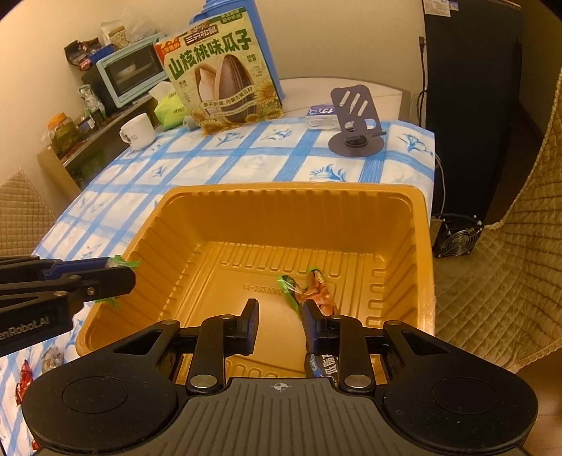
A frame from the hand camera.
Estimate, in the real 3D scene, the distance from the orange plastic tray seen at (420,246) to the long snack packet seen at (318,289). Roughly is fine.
Estimated: 4 inches.
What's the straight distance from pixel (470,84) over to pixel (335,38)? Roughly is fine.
~24 inches
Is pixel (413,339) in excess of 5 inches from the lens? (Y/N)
N
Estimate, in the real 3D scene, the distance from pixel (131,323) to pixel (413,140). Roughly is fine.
~18 inches
